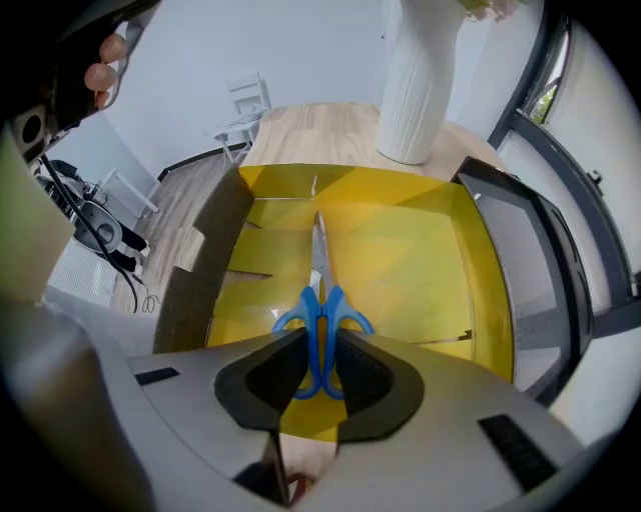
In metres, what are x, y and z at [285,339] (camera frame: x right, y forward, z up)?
(-0.021, 0.080, -0.049)

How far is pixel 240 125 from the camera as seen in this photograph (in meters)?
0.964

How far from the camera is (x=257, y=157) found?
0.738 ft

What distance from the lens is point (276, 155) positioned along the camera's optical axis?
22.2 centimetres

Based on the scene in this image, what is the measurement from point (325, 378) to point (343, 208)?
15.8cm

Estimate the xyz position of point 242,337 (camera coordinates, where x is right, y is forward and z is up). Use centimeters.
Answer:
(-6.7, 11.2, -7.0)

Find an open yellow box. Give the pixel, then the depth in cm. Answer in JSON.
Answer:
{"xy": [411, 250], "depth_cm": 13.4}

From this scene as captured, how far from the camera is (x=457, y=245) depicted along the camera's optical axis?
0.436 ft

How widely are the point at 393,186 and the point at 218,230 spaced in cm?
17.3

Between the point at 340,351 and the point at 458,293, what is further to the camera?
the point at 458,293

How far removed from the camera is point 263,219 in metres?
0.160

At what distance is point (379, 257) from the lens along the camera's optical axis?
134 millimetres

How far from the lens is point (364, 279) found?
0.416 ft

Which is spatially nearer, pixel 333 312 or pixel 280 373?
pixel 280 373

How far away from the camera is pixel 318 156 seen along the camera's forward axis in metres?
0.213

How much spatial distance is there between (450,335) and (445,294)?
37mm

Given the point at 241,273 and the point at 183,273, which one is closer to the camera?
the point at 183,273

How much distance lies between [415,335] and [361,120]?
425 millimetres
